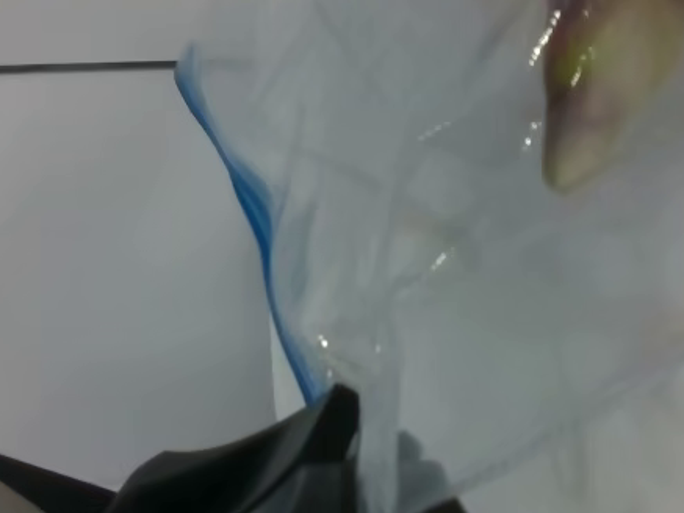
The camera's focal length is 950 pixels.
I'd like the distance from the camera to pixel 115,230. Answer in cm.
68.1 cm
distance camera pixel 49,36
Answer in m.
0.598 m
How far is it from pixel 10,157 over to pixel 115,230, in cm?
8.5 cm
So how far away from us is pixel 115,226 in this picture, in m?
0.680 m
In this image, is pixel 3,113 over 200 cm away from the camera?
no
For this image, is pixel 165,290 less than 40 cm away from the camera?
no
